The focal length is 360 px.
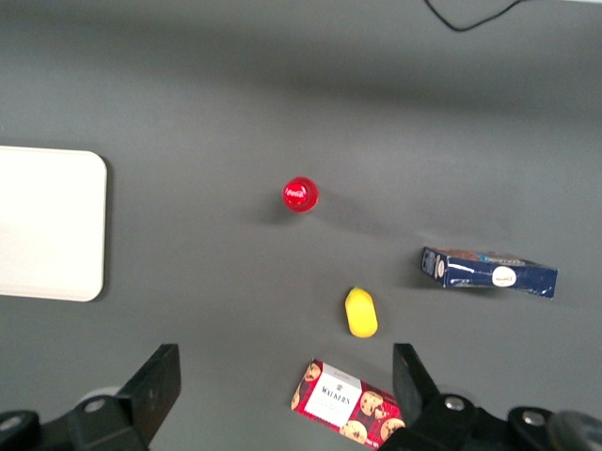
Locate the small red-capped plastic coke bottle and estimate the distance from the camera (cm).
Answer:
(299, 194), 50.1 cm

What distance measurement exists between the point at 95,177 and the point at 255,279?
326 millimetres

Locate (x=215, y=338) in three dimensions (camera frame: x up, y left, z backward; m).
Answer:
(-0.198, 0.157, -0.635)

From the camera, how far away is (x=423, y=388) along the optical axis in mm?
104

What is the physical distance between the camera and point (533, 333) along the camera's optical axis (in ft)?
2.035

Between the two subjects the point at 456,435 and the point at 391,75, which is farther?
the point at 391,75

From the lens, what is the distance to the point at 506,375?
626 mm

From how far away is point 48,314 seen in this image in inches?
25.30

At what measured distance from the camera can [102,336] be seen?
0.642m

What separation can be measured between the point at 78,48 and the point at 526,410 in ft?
2.515

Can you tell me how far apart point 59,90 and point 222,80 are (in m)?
0.283

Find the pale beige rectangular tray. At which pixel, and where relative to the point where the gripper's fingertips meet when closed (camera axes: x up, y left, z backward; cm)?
(47, 226), offset (5.2, 44.0, -47.1)

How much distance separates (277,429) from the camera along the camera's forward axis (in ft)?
2.114

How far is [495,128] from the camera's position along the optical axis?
0.603 meters

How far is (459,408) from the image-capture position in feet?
0.299

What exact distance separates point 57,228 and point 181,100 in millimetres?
311

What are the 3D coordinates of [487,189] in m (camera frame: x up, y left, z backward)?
(0.062, -0.308, -0.609)
